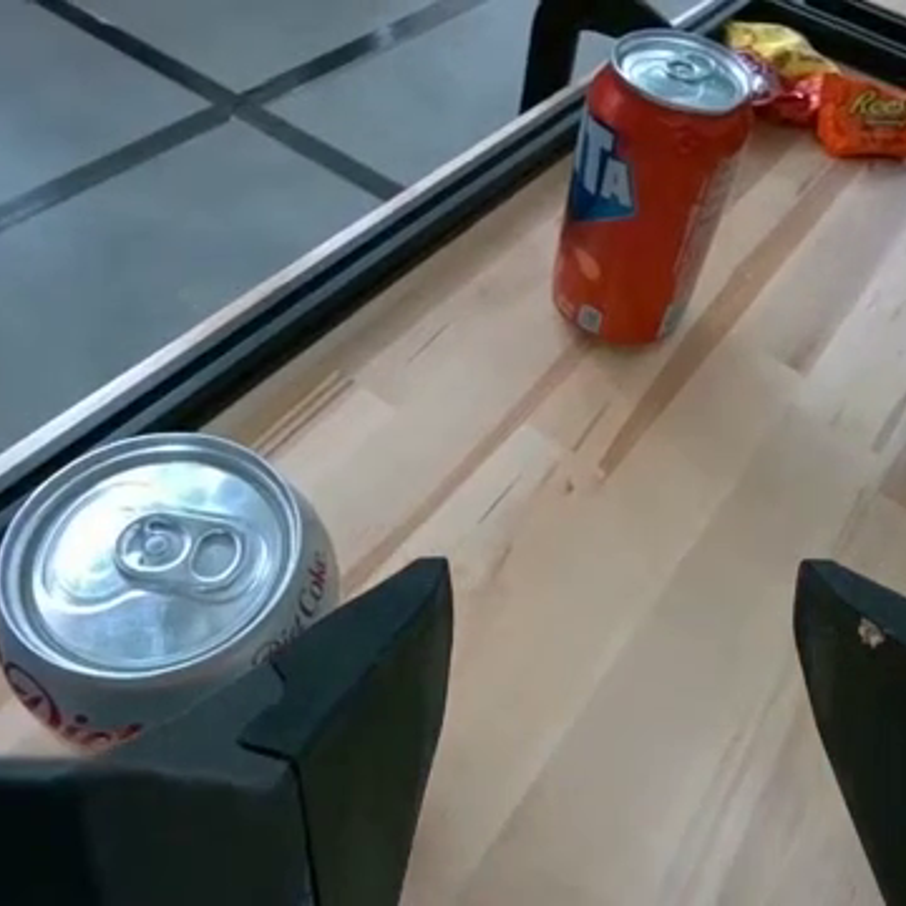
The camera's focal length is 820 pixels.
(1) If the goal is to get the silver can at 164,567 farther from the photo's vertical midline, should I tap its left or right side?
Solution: right
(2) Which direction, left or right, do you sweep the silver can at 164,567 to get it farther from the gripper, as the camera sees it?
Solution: left
